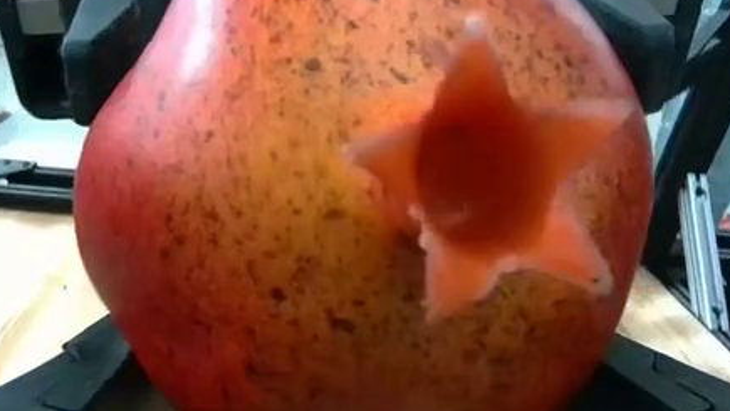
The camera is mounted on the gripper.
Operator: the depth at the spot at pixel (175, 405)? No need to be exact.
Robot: 69 millimetres, roughly.
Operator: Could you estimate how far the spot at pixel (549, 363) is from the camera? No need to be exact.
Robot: Estimated at 67 millimetres.
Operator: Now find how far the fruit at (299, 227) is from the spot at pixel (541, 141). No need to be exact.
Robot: Straight line: 29 millimetres.
